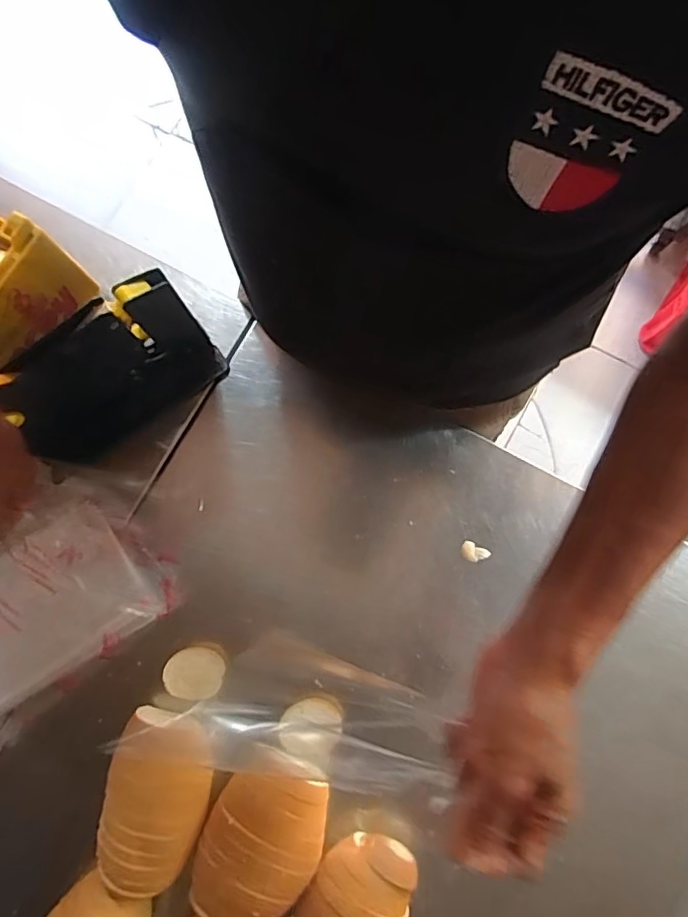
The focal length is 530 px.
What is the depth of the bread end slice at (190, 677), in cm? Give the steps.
Edge pixels: (161, 673), (225, 673)
True size ≈ 6.0 cm
Size in pixels = 225 - 161 = 64 px
Distance from the camera = focal length * true size / size in pixels = 530 * 6.0 / 64 = 49.7 cm
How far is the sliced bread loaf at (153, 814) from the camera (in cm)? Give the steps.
Edge pixels: (166, 710), (130, 899)
True size ≈ 16.8 cm
Size in pixels = sqrt((166 - 130)^2 + (899 - 710)^2) = 192 px
Distance from the camera = focal length * true size / size in pixels = 530 * 16.8 / 192 = 46.4 cm
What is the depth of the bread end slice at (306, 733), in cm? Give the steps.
Edge pixels: (278, 729), (342, 728)
True size ≈ 5.9 cm
Size in pixels = sqrt((342 - 278)^2 + (729 - 728)^2) = 64 px
Distance from the camera = focal length * true size / size in pixels = 530 * 5.9 / 64 = 48.9 cm
